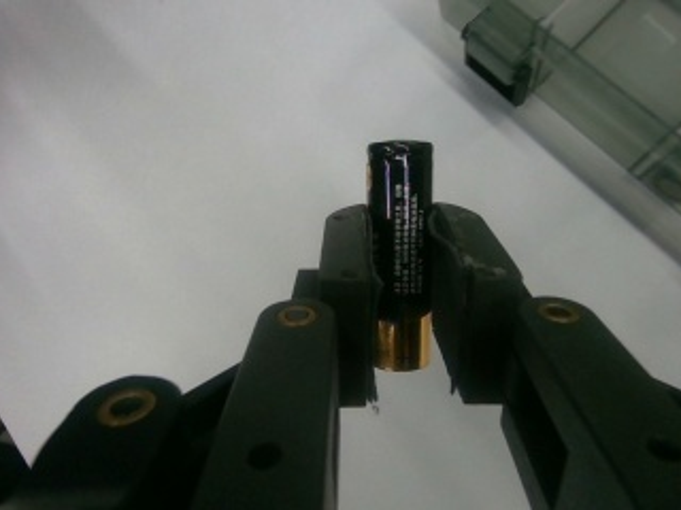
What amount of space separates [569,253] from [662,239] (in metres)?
0.030

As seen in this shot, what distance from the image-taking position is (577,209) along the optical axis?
159mm

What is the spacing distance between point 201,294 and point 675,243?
17.8cm

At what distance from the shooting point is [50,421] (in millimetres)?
210

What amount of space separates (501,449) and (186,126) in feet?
0.599

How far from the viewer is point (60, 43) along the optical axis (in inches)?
9.10

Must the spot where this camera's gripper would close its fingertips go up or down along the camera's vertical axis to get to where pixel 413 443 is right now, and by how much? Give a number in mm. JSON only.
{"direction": "down", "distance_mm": 62}

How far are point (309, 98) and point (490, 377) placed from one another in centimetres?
14.9

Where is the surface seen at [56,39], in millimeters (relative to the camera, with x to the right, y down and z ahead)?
(-138, -106, 232)

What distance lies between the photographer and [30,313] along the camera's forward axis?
0.219 m

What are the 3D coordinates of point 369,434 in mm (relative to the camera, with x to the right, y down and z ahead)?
(11, 67, 171)

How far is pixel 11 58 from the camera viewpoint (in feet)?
0.782

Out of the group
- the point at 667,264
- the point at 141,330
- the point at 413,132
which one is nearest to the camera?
the point at 667,264

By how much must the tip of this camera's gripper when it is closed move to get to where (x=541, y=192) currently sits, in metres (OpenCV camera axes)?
(0.058, -0.029, 0.051)

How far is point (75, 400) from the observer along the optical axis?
208 millimetres

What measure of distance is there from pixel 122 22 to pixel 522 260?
0.211m

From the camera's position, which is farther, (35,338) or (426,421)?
(35,338)

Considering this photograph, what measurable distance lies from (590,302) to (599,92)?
0.070m

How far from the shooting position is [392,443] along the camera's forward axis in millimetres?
169

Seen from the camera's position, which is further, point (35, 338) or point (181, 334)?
point (35, 338)

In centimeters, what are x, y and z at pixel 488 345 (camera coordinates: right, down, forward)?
(2.4, 1.5, 7.5)

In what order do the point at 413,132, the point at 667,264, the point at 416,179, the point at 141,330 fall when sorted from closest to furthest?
the point at 416,179, the point at 667,264, the point at 413,132, the point at 141,330

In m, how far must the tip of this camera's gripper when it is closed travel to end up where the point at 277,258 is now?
0.087

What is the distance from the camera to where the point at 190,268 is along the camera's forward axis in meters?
0.199

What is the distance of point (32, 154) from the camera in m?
0.228

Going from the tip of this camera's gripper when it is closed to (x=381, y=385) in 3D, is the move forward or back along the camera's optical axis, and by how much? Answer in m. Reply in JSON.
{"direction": "forward", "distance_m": 0.061}

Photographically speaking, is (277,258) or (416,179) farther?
(277,258)
